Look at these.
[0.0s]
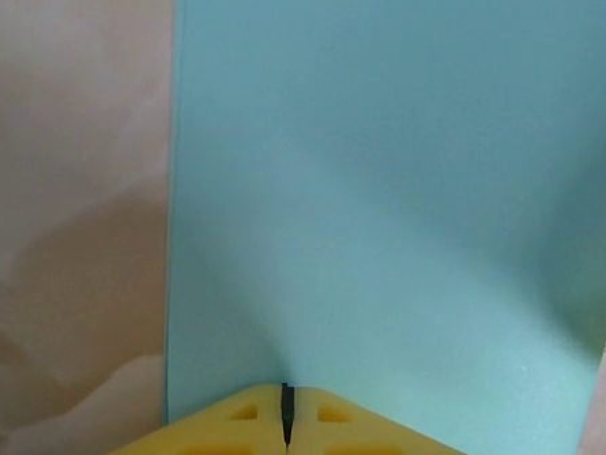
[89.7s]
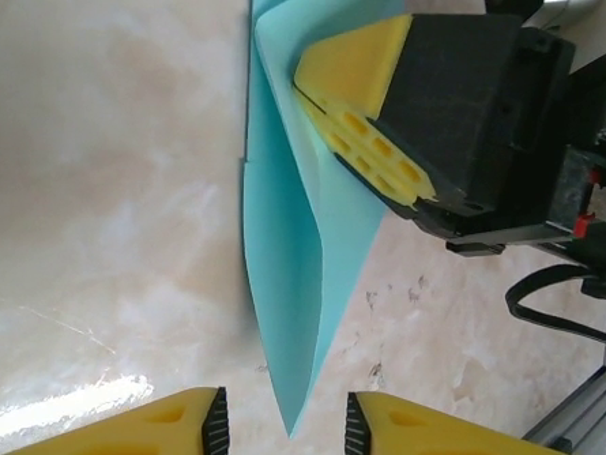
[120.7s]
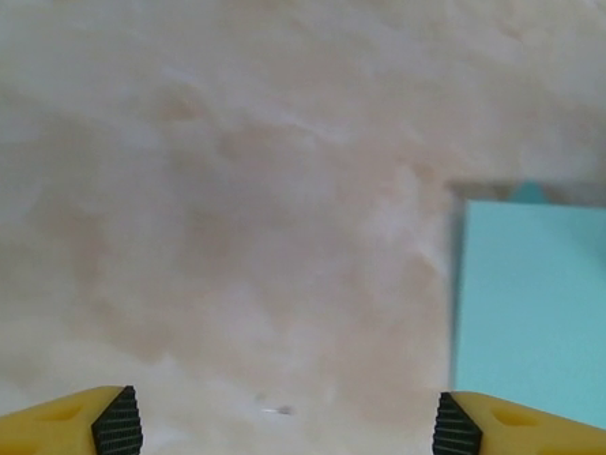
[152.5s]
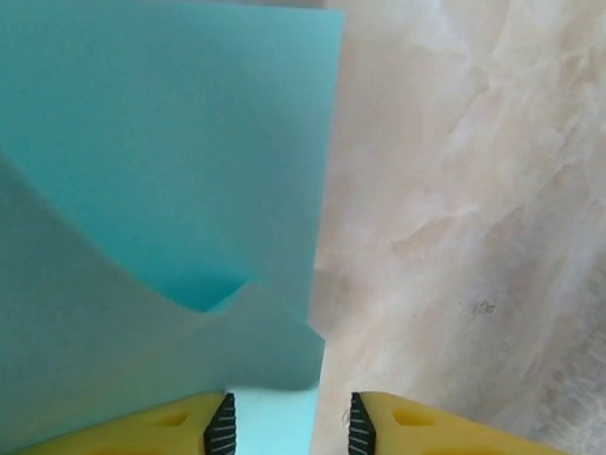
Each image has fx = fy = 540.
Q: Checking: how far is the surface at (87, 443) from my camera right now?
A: ~7.0 centimeters
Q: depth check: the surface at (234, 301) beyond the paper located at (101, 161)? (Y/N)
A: Y
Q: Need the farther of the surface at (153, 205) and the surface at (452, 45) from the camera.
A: the surface at (452, 45)
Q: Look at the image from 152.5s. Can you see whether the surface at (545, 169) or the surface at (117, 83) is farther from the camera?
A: the surface at (545, 169)
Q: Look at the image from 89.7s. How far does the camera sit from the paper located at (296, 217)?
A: ~19.9 centimeters
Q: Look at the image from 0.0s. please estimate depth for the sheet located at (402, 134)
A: ~9.7 centimeters
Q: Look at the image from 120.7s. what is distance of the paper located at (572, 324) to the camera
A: ~22.6 centimeters
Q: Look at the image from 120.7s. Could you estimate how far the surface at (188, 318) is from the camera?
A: ~17.8 centimeters
